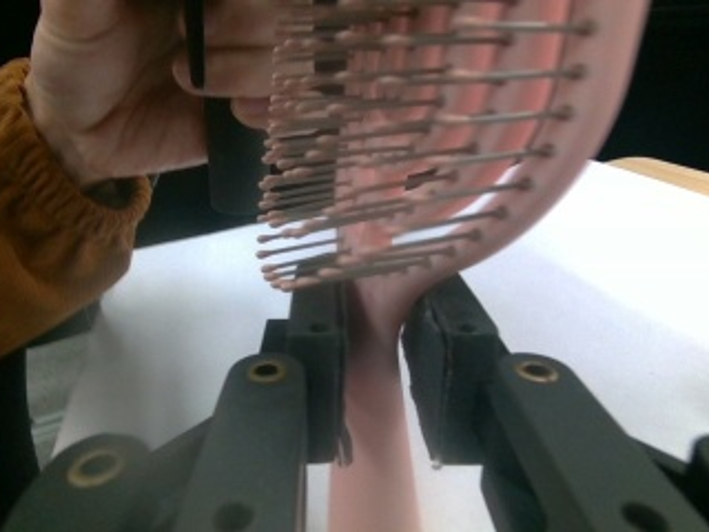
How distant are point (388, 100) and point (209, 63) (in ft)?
0.316

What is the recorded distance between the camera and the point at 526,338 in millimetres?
283

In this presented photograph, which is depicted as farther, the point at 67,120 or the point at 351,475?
the point at 67,120

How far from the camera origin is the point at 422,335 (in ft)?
0.273

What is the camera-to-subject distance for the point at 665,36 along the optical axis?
1088 millimetres

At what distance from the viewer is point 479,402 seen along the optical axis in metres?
0.075

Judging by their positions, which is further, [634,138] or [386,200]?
[634,138]

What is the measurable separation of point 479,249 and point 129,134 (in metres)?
0.164

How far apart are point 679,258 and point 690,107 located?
1.056 meters

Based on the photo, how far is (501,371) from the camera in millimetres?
71

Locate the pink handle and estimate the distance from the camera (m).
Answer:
(373, 364), 0.092 m

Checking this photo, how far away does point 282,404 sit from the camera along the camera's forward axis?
0.062 metres

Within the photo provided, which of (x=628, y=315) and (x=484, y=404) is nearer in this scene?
(x=484, y=404)

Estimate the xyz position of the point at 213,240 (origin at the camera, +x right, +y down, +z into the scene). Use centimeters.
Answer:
(-14.0, -2.5, 47.0)

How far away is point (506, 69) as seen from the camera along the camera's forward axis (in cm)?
6.6

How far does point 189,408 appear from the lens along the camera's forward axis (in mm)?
263

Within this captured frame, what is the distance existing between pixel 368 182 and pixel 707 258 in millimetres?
346

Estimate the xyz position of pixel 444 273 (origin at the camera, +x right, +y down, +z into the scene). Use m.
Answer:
(0.016, 0.001, 0.085)
